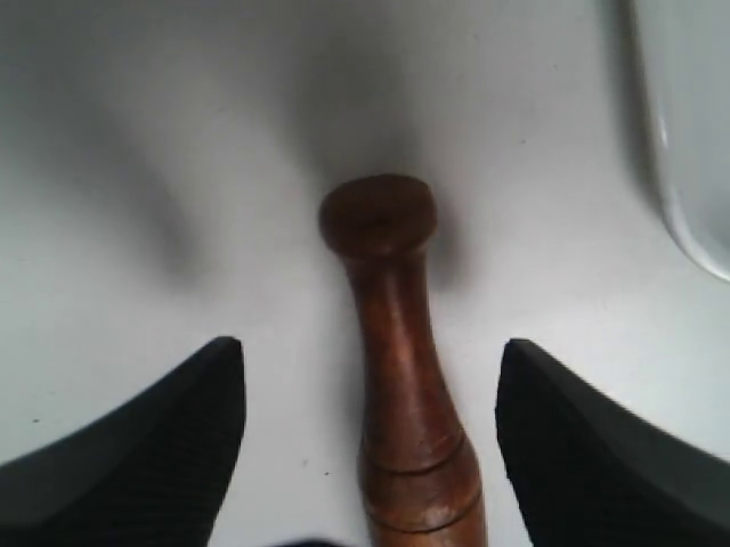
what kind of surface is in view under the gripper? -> A plain, flat surface in white or light grey, with a few small dark specks and soft shadows.
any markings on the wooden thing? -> Yes, thin dark rings run around its thicker lower part.
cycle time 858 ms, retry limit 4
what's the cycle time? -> 858 ms
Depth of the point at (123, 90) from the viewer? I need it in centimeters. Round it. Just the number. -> 12
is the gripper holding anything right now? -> No, the two black fingers are open with a visible gap on both sides of the object between them.
